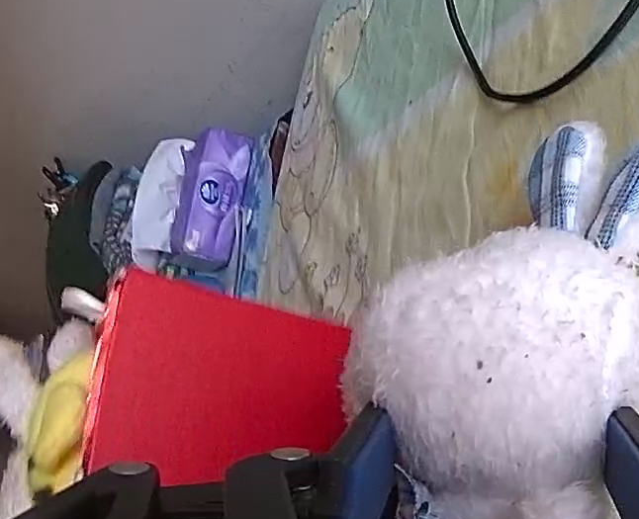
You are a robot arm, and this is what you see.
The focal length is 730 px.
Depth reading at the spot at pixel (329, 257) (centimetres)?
approximately 45.9 centimeters

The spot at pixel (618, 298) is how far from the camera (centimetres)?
approximately 13.1 centimeters

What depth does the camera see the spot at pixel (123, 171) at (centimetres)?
approximately 96.9 centimeters

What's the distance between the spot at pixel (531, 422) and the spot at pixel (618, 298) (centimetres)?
approximately 3.0 centimeters

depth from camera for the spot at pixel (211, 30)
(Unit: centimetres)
approximately 80.3 centimeters

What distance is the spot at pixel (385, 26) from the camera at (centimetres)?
approximately 49.3 centimeters

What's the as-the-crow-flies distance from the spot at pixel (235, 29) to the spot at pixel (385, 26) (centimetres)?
approximately 34.4 centimeters

